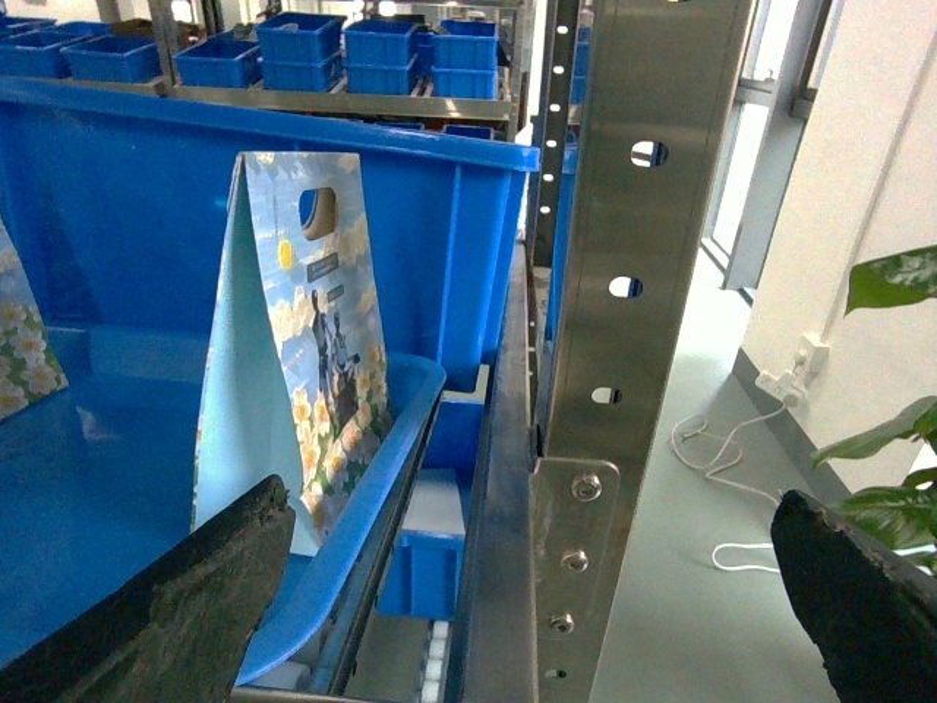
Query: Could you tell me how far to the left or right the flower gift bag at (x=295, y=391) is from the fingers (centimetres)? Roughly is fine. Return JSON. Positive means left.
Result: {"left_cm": 8}
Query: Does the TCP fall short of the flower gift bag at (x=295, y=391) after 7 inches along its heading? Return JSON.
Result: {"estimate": false}
